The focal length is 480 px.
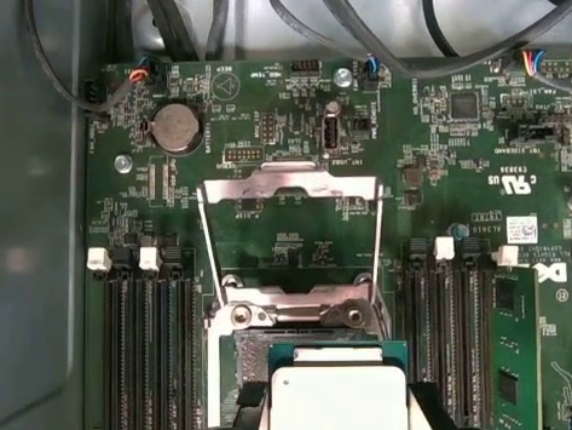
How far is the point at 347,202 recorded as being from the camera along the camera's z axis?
20.1 centimetres

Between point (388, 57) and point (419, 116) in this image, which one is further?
point (419, 116)

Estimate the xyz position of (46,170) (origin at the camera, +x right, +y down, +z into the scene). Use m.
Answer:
(-0.091, -0.017, 0.186)

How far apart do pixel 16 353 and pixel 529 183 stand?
0.206 meters

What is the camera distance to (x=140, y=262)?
7.41 inches

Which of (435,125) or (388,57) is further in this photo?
(435,125)

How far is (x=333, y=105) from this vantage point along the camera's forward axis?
0.634 feet

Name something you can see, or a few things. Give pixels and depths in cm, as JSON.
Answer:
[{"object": "cpu cover", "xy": [292, 177], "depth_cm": 20.3}, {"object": "chip", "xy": [338, 419], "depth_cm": 14.9}]

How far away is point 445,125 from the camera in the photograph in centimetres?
20.1

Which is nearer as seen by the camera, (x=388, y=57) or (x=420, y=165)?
(x=388, y=57)

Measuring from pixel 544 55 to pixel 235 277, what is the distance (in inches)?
6.46

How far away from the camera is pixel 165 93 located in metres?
0.210

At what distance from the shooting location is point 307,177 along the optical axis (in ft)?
0.663

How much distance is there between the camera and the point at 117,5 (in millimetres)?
229

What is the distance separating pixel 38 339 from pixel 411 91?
0.176 m

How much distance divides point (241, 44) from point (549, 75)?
138 mm

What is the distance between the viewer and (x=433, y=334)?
0.194m

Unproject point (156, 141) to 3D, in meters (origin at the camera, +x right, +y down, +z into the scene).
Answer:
(-0.054, -0.031, 0.203)
